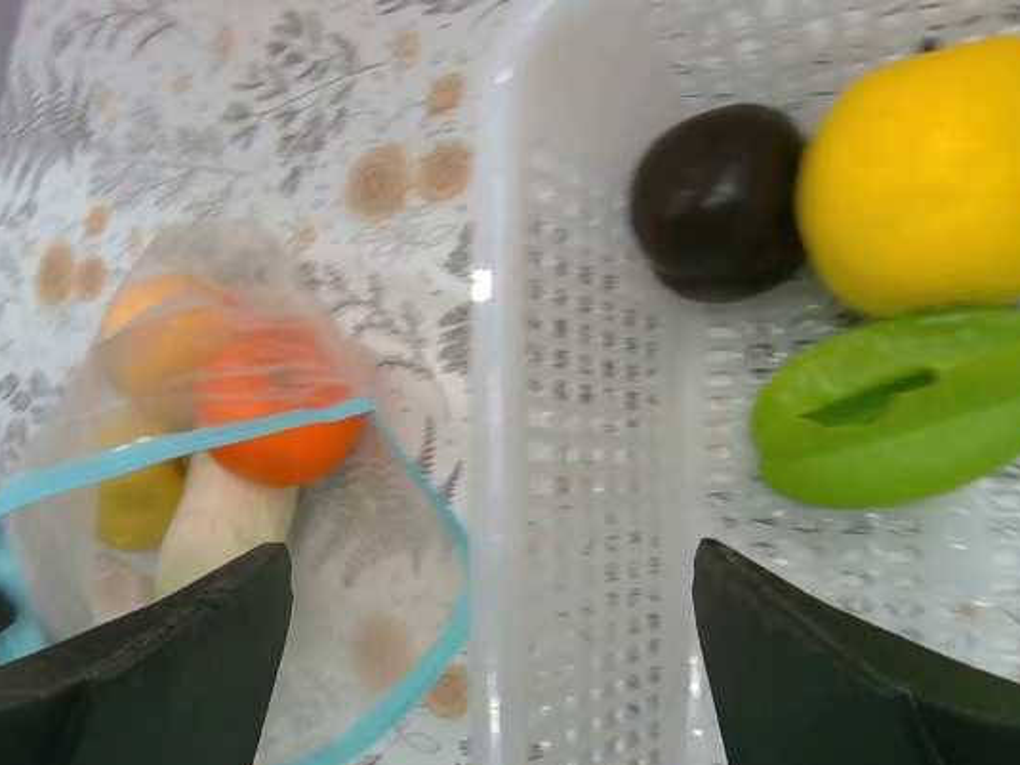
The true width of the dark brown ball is 5.3 cm.
